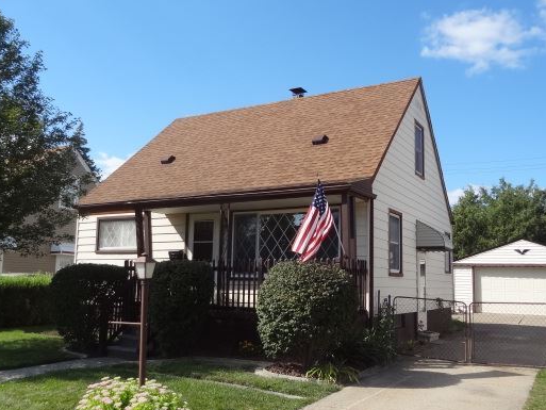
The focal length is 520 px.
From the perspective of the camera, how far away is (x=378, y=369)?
935cm

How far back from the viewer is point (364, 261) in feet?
33.8

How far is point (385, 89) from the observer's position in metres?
14.8

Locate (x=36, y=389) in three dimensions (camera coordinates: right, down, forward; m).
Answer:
(-3.24, 2.53, 7.25)

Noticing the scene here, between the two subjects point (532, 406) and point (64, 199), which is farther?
point (64, 199)

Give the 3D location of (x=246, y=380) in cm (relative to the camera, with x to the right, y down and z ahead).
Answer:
(-41, 270, 797)

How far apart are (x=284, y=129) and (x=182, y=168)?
2998 mm

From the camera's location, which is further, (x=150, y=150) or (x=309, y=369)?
(x=150, y=150)

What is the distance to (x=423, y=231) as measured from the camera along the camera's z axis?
14.0 metres

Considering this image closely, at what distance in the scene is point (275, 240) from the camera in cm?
1212

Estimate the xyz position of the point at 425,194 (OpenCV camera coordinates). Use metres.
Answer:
(4.44, -0.31, 15.09)

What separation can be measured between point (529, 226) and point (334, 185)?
3691 cm

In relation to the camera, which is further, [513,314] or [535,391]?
[513,314]

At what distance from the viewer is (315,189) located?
10.0 m

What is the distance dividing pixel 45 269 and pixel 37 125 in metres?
19.1

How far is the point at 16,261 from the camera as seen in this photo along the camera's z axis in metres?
25.3

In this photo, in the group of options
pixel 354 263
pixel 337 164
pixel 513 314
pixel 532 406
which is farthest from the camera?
pixel 513 314

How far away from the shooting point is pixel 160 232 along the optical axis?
14.0 metres

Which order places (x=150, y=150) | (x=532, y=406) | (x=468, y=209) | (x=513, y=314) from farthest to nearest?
(x=468, y=209), (x=513, y=314), (x=150, y=150), (x=532, y=406)

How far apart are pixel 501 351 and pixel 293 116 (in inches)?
328

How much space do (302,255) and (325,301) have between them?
1230mm

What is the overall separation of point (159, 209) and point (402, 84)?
7523 mm

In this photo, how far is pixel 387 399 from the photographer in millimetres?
7189
